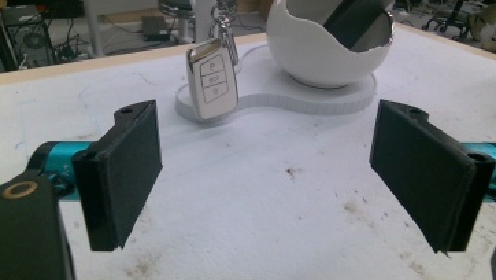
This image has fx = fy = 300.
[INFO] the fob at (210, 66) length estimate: 6.4 cm
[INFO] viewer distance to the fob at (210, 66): 24.5 cm
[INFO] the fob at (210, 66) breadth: 4.0 cm
